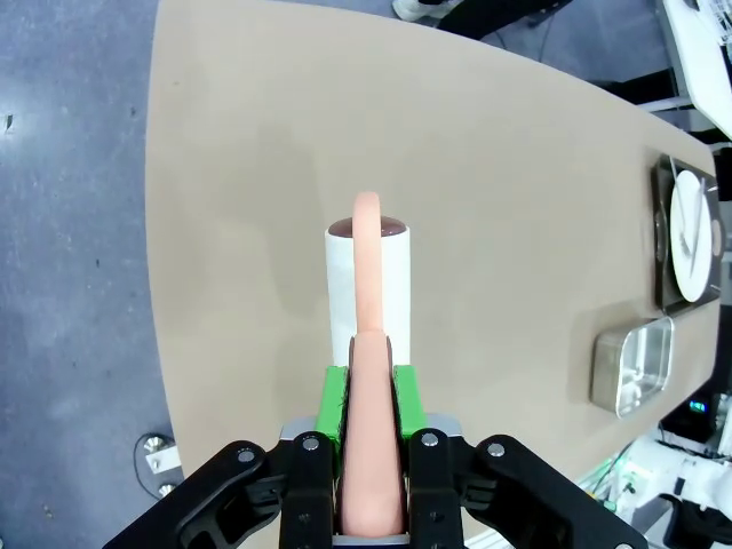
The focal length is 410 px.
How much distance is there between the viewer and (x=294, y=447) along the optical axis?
0.338 ft

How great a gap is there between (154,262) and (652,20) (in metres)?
3.640

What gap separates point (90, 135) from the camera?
904 mm

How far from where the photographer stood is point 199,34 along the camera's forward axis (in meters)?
0.284

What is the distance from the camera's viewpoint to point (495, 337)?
43.0 cm

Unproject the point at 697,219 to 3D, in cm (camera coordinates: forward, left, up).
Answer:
(65.6, -68.5, 12.8)

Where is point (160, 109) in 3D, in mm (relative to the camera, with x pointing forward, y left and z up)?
(281, 162, 136)

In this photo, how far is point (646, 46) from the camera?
6.851 ft

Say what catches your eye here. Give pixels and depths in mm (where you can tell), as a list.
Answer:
- roller (344, 287)
- brown desk (253, 172): 314 mm

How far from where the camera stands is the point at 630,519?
0.955 metres

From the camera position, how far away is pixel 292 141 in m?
0.325

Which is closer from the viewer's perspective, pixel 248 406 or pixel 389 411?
pixel 389 411

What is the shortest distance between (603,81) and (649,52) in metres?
0.923

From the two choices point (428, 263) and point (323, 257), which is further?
point (428, 263)

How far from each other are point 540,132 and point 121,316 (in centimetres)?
104.2

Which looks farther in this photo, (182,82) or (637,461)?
(637,461)

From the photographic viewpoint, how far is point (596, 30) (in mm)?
1804

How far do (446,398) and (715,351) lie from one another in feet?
3.076
